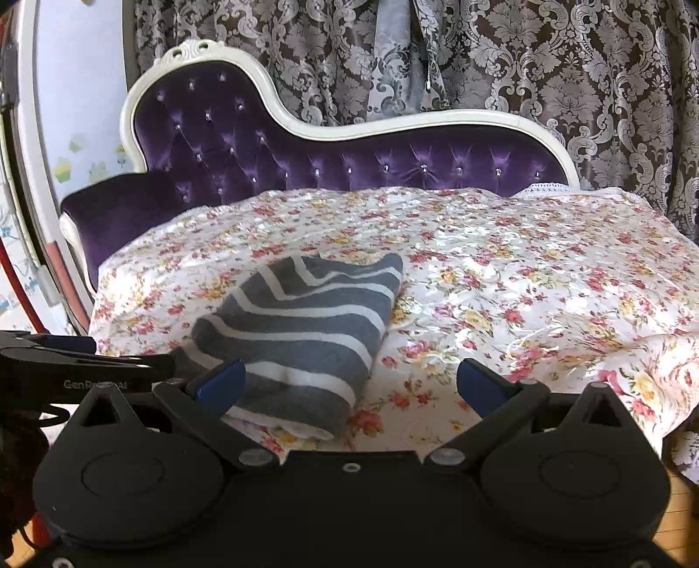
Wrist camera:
What depth does the camera see the spot at pixel (473, 150) at? Use cm. Leave out the unit.
65
For this image, determine the depth of the spot at pixel (605, 144). Use cm. Leave out the unit.
54
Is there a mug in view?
No
Point to the floral cover.
(524, 284)
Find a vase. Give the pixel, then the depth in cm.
Can't see any vase
